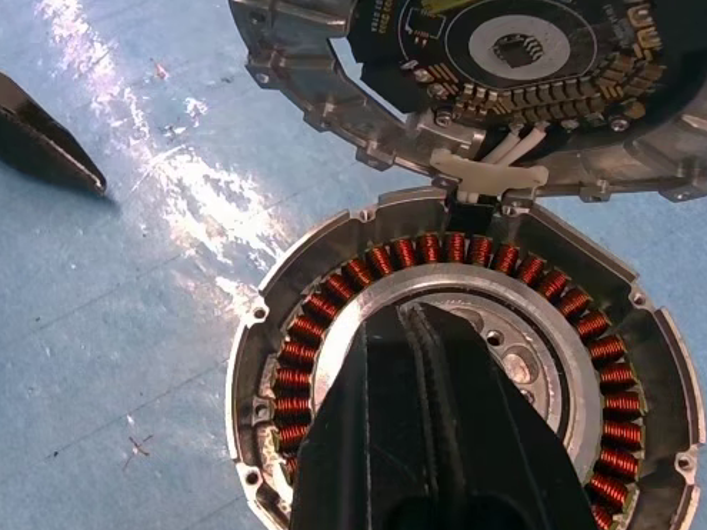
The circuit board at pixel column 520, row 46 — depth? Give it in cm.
9.5 centimeters.
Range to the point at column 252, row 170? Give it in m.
0.187 meters.
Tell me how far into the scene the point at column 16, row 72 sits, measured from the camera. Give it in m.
0.205 meters.
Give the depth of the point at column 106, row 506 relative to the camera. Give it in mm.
144 millimeters.
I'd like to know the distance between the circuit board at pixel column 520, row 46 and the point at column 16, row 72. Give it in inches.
7.6 inches.
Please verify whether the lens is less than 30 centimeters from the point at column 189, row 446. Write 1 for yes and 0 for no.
1
